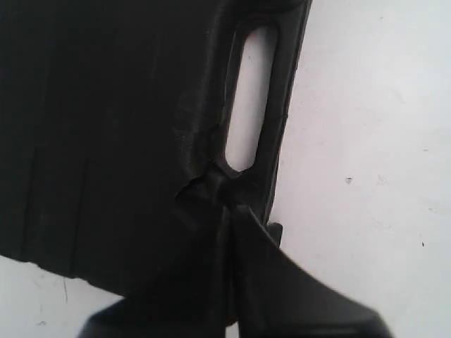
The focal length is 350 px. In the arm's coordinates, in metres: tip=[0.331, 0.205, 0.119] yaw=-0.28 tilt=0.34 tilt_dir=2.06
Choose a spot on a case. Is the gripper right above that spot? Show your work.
Case: pixel (106, 127)
Where the gripper would land: (259, 194)
Offset right in the picture ≈ -0.094 m
Offset up in the picture ≈ 0.037 m
Picture right, in the arm's axes = (cos(yaw), sin(yaw)) = (cos(-0.28), sin(-0.28)) = (0.961, -0.276)
Picture up, in the arm's axes = (-sin(yaw), cos(yaw)) = (0.276, 0.961)
Move = offset right · picture right + offset up · picture up = -0.094 · (0.961, -0.276) + 0.037 · (0.276, 0.961) = (-0.080, 0.062) m
Goal = tip + move = (0.331, 0.205) + (-0.080, 0.062) = (0.251, 0.267) m
Distance to move = √((-0.080)² + 0.062²) = 0.101 m
Lined up (within 0.02 m)? 0.101 ≥ 0.02, so no
